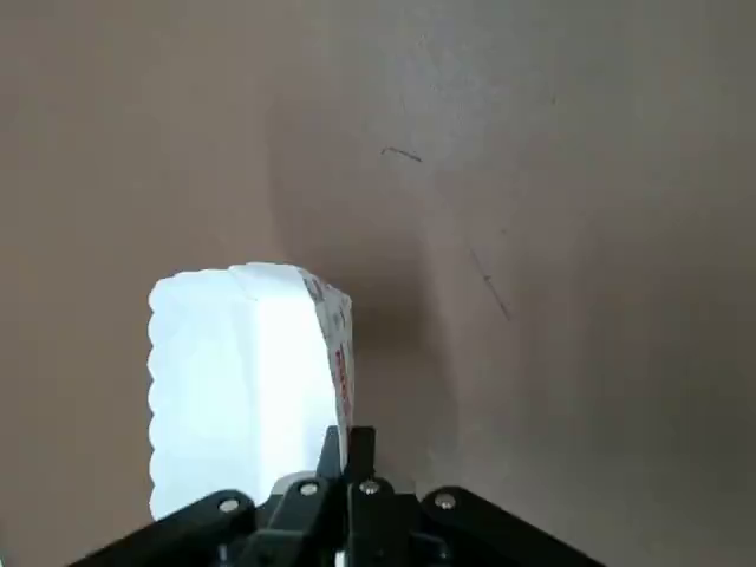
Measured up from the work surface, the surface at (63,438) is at 0 cm.
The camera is 22 cm above the work surface.
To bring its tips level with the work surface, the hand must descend 9 cm.
